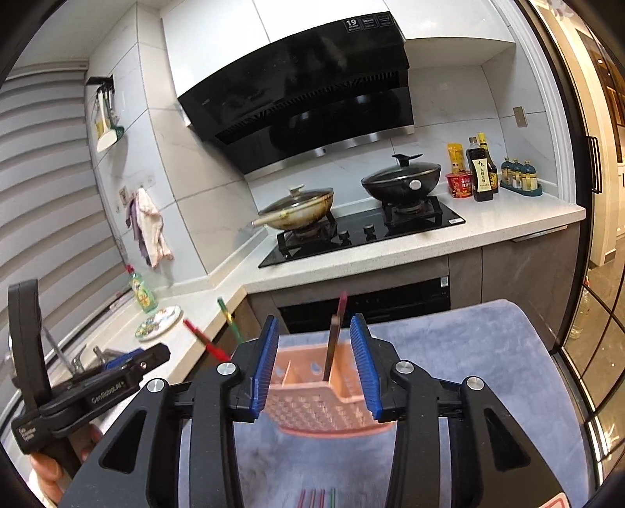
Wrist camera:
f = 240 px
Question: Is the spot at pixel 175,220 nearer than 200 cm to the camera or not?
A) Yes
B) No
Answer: A

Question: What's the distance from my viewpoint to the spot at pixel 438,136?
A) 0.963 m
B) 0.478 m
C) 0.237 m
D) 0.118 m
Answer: A

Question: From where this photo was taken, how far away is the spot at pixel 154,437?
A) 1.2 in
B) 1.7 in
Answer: B

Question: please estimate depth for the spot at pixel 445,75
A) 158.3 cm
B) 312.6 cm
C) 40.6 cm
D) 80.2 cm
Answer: D

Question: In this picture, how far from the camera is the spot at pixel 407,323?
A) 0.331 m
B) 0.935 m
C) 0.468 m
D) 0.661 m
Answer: C

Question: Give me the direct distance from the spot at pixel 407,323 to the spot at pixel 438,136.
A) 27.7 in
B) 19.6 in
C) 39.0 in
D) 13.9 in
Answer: C

